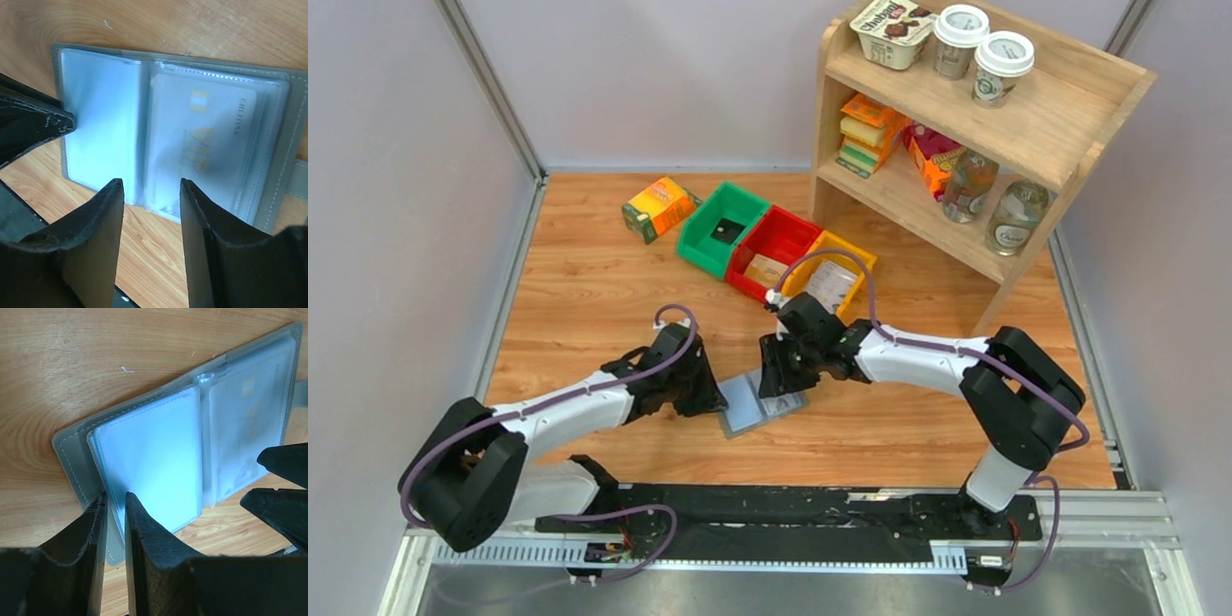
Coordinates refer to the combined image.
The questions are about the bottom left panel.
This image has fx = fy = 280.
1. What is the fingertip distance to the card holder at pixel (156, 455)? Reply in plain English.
Close to 0.031 meters.
